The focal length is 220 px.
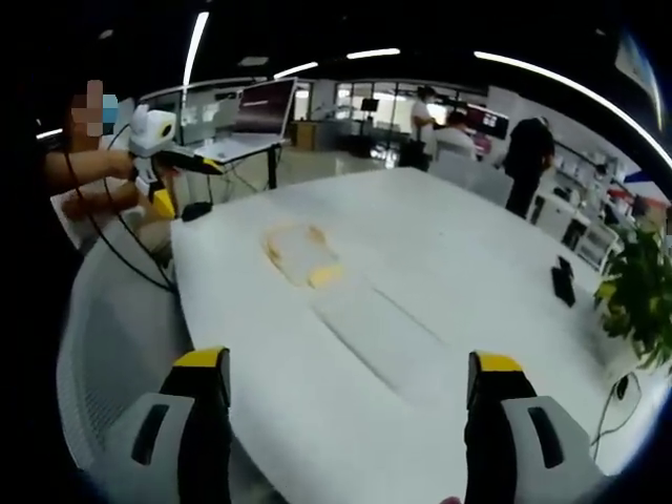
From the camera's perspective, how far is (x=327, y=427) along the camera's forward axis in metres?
0.189

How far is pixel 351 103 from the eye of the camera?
4.612 m

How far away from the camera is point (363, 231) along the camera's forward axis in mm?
522

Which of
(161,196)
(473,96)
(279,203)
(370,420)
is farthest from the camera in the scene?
(473,96)

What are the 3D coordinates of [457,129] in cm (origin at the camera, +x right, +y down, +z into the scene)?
(128.4, -144.4, 201.2)

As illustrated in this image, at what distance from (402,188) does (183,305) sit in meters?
0.806

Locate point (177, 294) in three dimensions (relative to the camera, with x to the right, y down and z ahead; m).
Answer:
(-0.303, 0.070, 0.319)

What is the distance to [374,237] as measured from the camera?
0.502 m

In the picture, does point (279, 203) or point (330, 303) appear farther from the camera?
point (279, 203)

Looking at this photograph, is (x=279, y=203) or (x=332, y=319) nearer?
(x=332, y=319)

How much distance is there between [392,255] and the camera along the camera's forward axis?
45.2cm

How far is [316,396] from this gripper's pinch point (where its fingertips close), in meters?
0.148

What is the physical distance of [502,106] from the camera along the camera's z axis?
3.092 metres

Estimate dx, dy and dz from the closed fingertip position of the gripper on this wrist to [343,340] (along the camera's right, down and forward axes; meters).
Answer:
(-0.012, 0.059, 0.159)

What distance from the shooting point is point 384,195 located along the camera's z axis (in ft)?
2.394

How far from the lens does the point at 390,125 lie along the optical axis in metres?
4.641

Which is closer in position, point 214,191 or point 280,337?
point 280,337

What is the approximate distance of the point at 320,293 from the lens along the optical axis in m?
0.353

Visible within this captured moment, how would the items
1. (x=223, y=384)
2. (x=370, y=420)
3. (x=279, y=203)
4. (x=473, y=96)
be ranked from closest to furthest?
(x=223, y=384)
(x=370, y=420)
(x=279, y=203)
(x=473, y=96)

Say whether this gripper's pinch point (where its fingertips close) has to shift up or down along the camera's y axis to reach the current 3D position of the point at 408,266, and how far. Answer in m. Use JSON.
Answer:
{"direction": "up", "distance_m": 0.036}

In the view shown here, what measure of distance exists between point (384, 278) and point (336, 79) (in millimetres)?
6315

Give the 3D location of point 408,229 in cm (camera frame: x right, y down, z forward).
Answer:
(16.5, -6.9, 55.3)

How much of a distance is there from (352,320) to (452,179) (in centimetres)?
107.6

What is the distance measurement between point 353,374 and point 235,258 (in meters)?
0.305

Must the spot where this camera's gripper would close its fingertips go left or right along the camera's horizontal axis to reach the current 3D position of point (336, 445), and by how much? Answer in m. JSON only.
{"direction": "left", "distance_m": 0.020}

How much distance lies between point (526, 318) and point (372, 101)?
504.5 cm

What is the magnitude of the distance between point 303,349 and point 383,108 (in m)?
5.724
